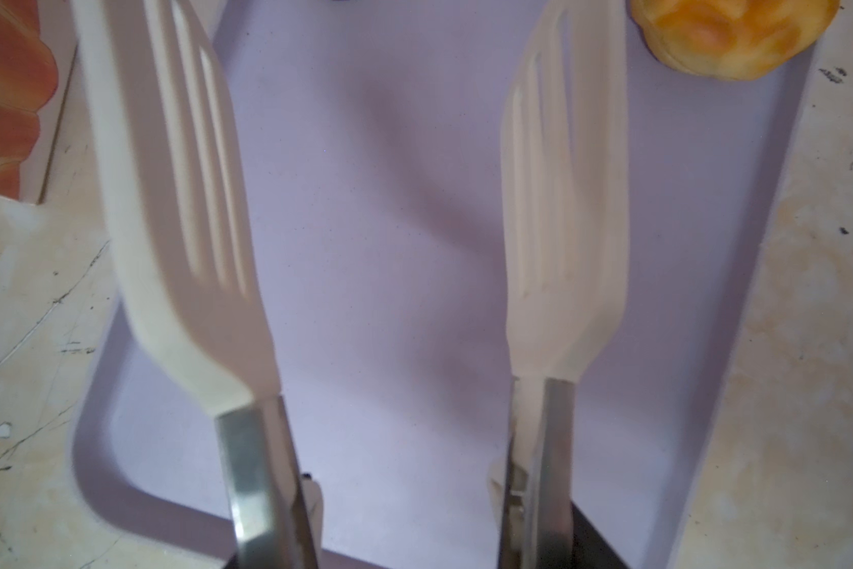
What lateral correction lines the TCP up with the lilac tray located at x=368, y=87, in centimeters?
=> left by 2.1 cm
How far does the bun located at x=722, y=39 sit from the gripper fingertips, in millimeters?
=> 220 mm
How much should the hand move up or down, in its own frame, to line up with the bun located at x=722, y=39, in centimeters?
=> up by 11.6 cm
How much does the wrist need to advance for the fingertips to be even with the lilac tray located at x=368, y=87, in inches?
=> 4.8 in
